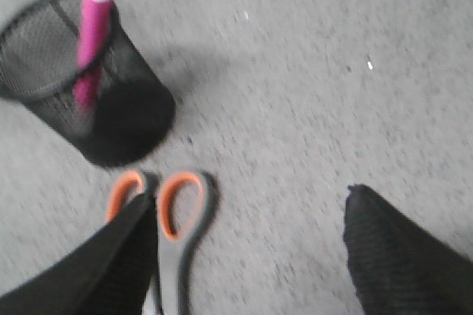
Q1. The scissors @ (168,292) is on the left or the right of the end effector?
A1. Left

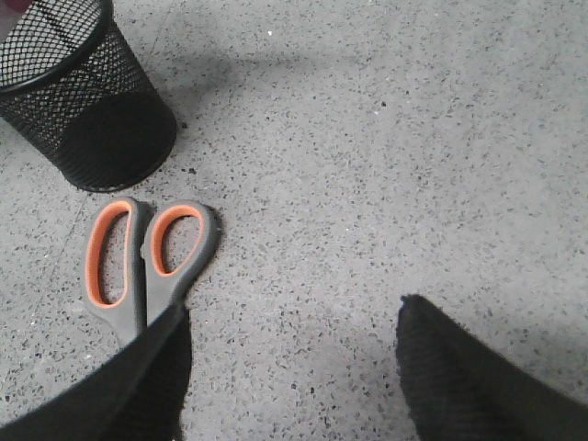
Q2. The scissors @ (153,287) is on the left or the right of the end effector?
A2. Left

